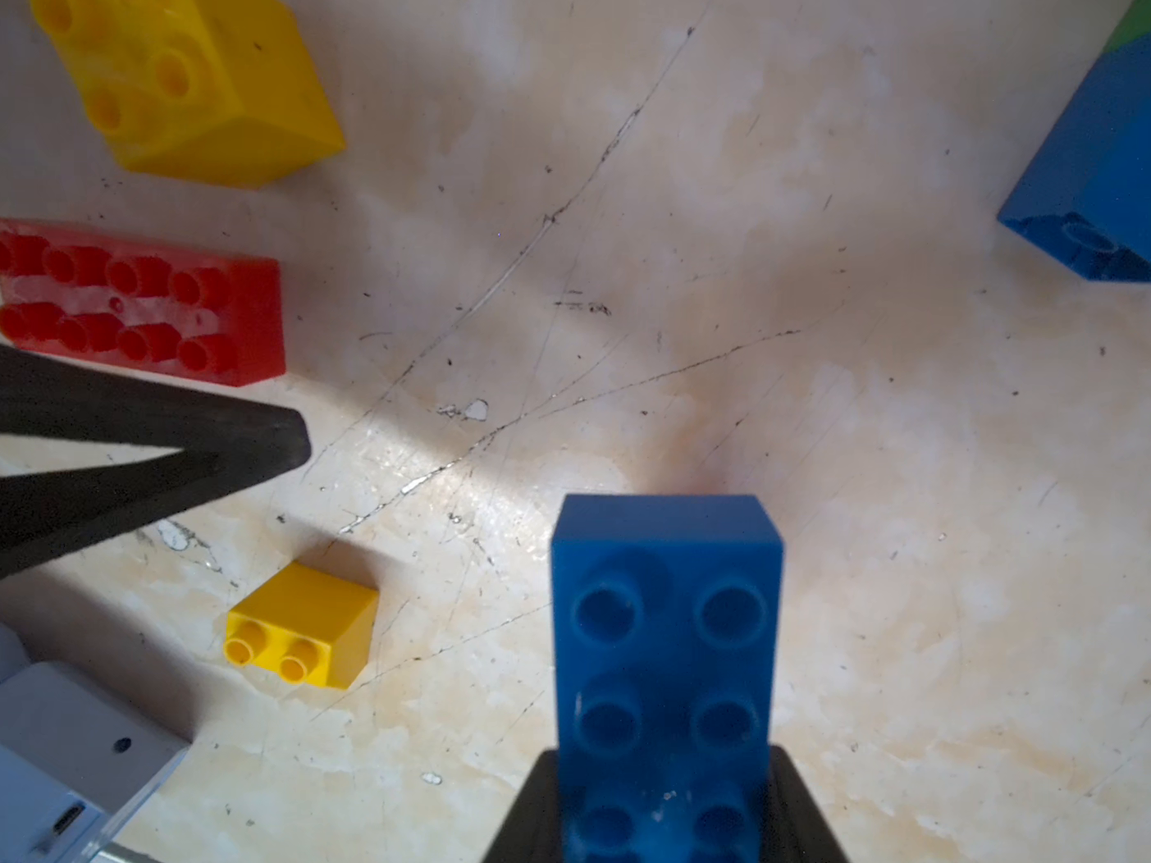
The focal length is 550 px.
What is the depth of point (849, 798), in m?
0.21
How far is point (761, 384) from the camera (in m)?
0.16
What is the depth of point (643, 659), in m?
0.08
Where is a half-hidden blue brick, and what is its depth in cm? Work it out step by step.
Position in the image: (663, 568)
Edges: (558, 716), (769, 716)
Size in pixels = 769 - 558 = 211 px
True size ≈ 3.1 cm
Distance = focal length · true size / size in pixels = 550 · 3.1 / 211 = 8.1 cm
